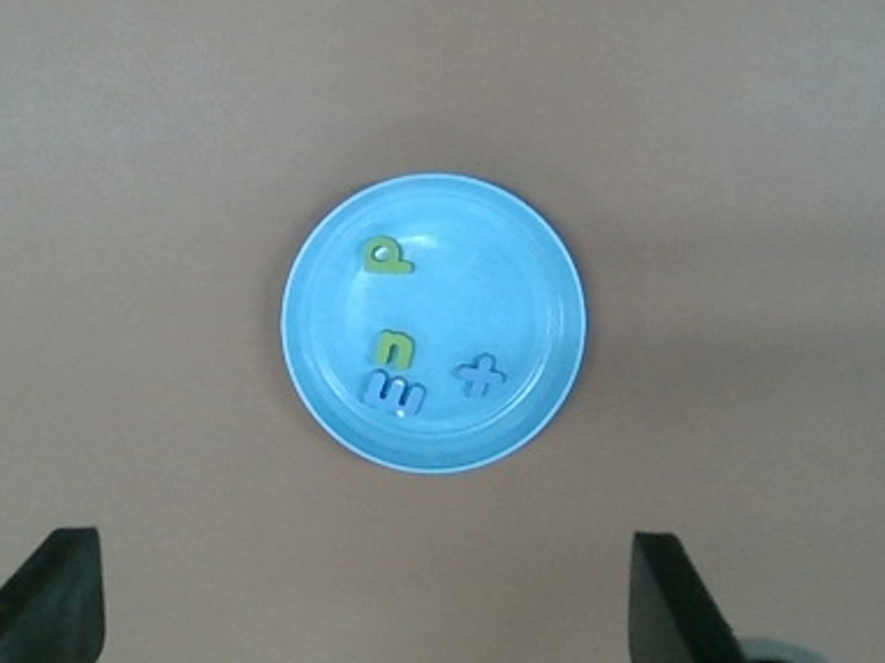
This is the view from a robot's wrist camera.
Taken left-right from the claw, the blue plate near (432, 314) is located 1.6 cm to the right.
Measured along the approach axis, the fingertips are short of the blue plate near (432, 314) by 44.5 cm.
